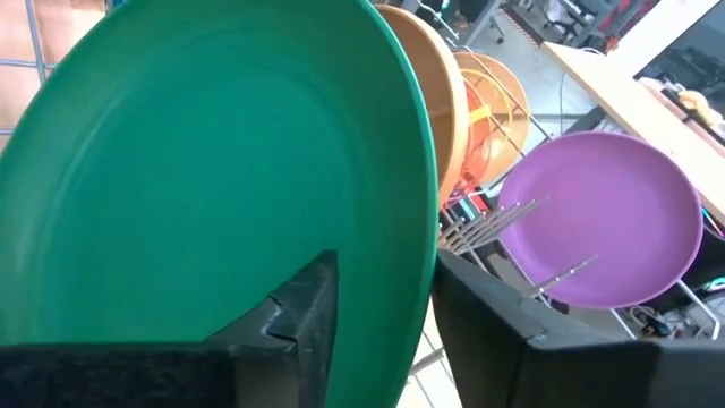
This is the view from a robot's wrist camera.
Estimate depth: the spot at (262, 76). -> Close to 0.153 m.
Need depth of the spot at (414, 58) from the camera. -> The camera is 0.252 m from the spot at (414, 58).
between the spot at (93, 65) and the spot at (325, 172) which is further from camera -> The spot at (93, 65) is further away.
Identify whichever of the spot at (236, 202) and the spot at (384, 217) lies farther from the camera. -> The spot at (236, 202).
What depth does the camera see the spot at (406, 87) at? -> I'd say 0.104 m.
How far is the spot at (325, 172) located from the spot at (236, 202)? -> I'd say 0.043 m.
